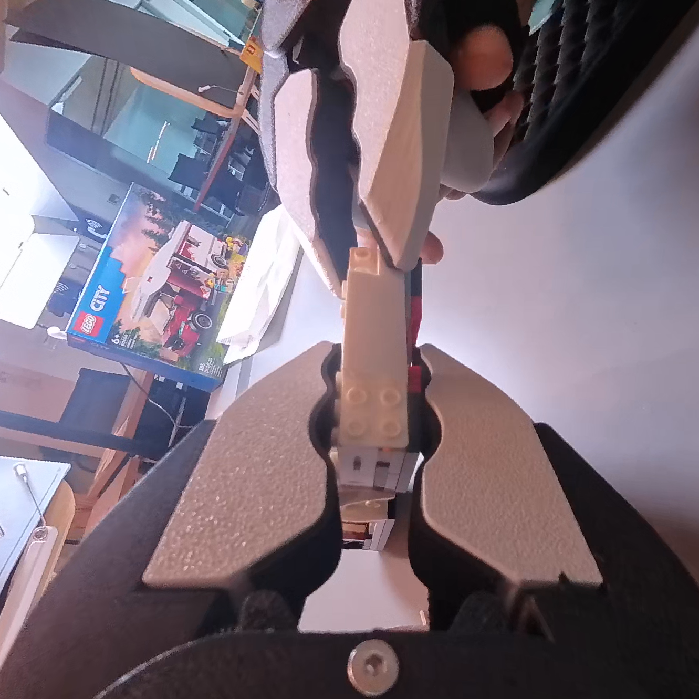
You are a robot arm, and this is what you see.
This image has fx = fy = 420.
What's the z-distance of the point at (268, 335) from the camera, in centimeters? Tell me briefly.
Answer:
Maybe 59.2 centimeters.
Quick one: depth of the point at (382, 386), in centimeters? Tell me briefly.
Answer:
10.1 centimeters.
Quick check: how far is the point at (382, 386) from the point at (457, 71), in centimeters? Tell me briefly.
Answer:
roughly 10.2 centimeters
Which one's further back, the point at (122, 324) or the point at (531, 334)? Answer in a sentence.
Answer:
The farther one is the point at (122, 324).
